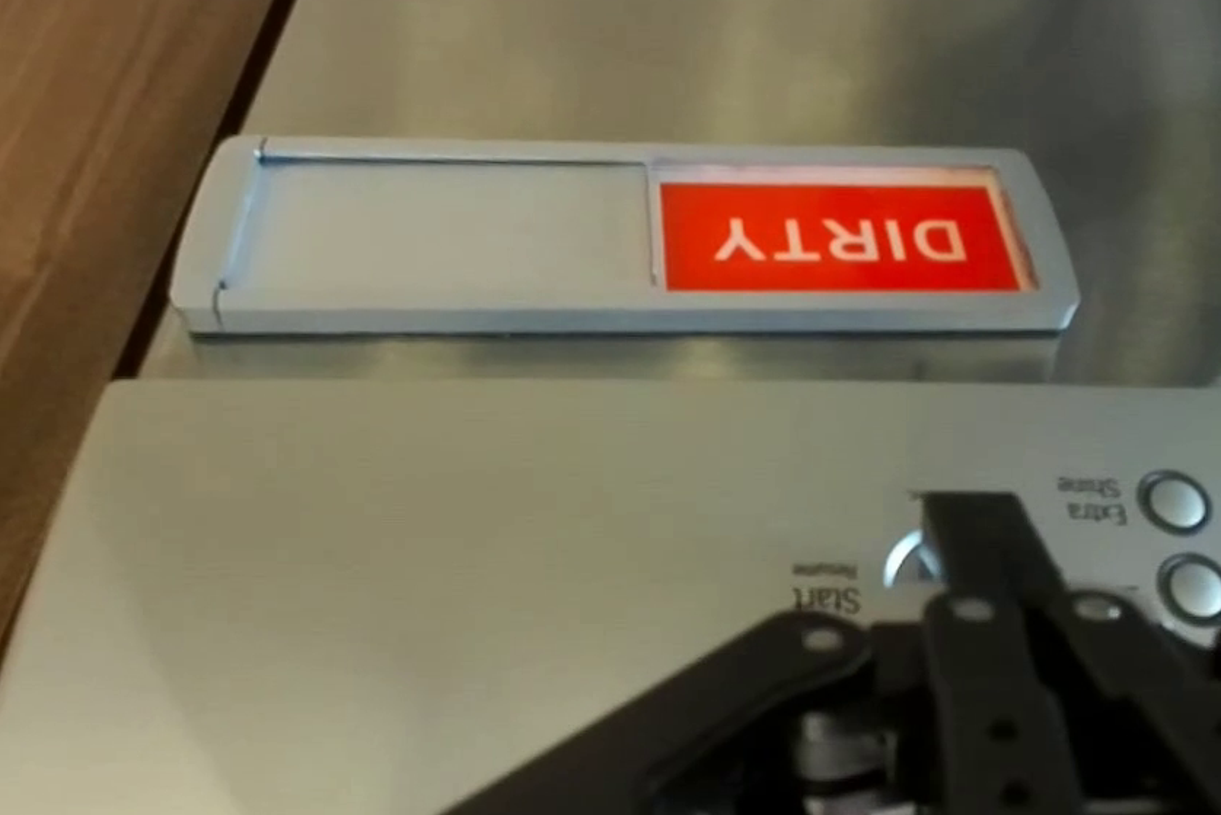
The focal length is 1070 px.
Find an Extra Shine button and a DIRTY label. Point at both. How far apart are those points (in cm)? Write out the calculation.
Extra Shine button: at (1175, 503), depth: about 18.7 cm
DIRTY label: at (845, 239), depth: about 22.8 cm
Gap in the image plane: about 7.7 cm
Depth gap = 22.8 - 18.7 = 4.1 cm
Distance = sqrt(gap in the image plane^2 + depth gap^2) = sqrt(7.7^2 + 4.1^2) = 8.7 cm
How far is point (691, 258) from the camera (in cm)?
21.9
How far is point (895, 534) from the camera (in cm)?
18.0
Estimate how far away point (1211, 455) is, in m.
0.194
